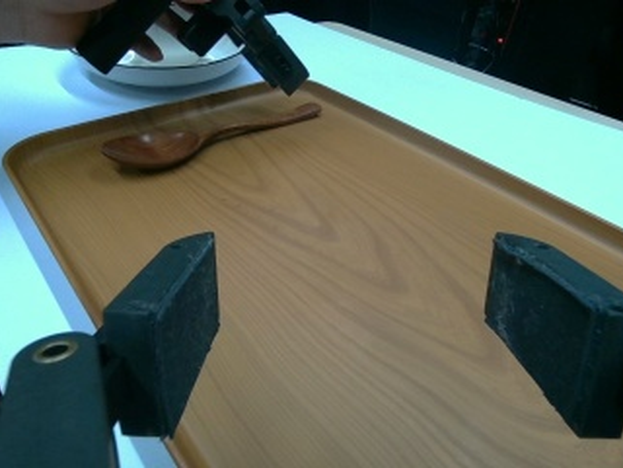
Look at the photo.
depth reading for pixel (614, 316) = 6.7 cm
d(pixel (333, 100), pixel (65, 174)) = 23.1 cm
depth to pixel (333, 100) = 39.2 cm
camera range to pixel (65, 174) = 28.0 cm
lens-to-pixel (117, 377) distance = 6.8 cm
